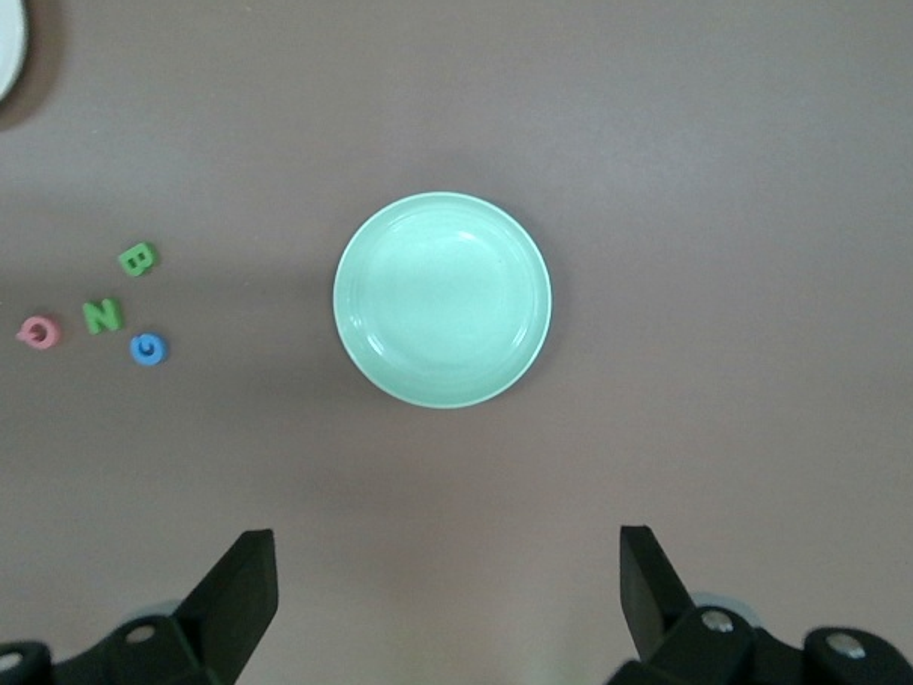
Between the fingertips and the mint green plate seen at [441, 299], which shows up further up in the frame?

the mint green plate seen at [441, 299]

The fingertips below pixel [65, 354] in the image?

yes

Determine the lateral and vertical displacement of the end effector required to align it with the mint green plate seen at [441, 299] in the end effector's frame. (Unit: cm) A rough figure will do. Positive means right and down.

[-3, -4]

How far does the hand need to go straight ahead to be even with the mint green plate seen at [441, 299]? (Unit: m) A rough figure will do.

0.40

